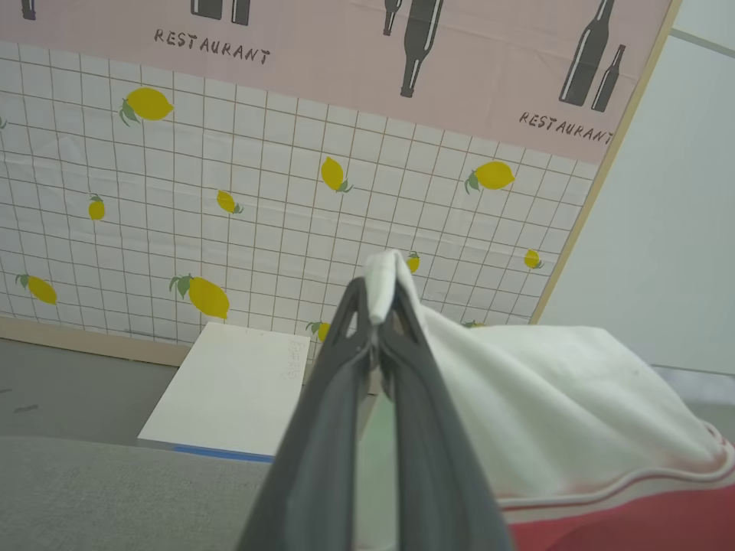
The distance between the lens and the lemon-print backdrop at (178, 213) is 664 mm.
Straight-line distance, the lemon-print backdrop at (178, 213) to the point at (327, 241): 275 mm.
The distance from the camera to the point at (109, 255) comes out to 699 mm.
The distance from the point at (109, 255) to the point at (452, 67) is 710 mm.
Seen from the camera, the point at (6, 82) lies at a depth of 544 mm.
The estimated depth of the point at (327, 241) from the camera is 705 mm.
From the lens, the point at (571, 130) is about 631 mm away.
